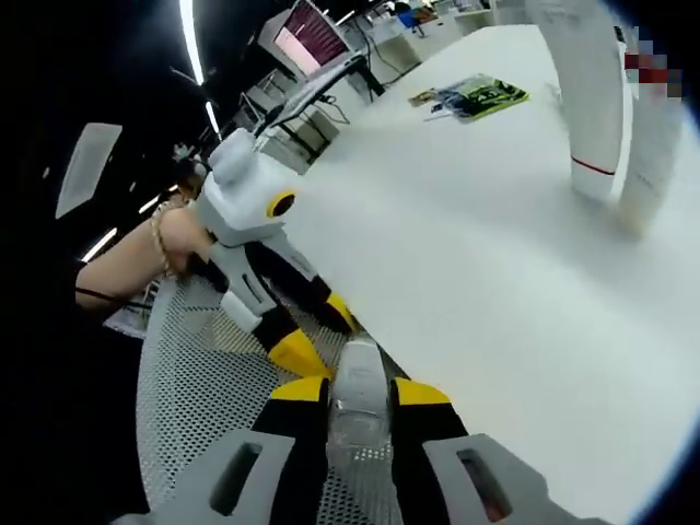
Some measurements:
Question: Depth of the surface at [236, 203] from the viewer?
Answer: The surface at [236, 203] has a depth from the camera of 136 mm.

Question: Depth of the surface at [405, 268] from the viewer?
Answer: The surface at [405, 268] has a depth from the camera of 203 mm.

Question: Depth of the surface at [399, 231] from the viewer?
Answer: The surface at [399, 231] has a depth from the camera of 226 mm.

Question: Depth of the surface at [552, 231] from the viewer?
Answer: The surface at [552, 231] has a depth from the camera of 128 mm.

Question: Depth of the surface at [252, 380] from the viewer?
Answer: The surface at [252, 380] has a depth from the camera of 171 mm.

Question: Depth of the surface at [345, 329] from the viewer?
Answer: The surface at [345, 329] has a depth from the camera of 219 mm.

